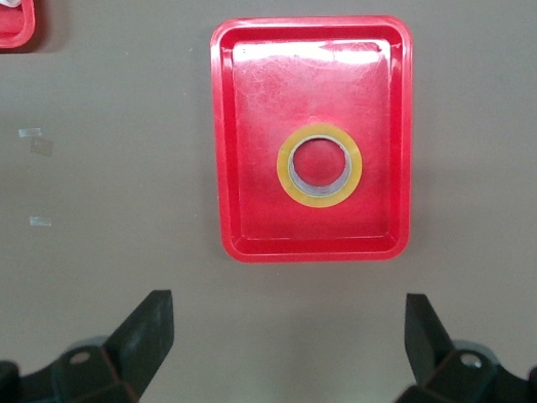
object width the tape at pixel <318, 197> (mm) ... 110
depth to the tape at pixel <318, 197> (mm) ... 525
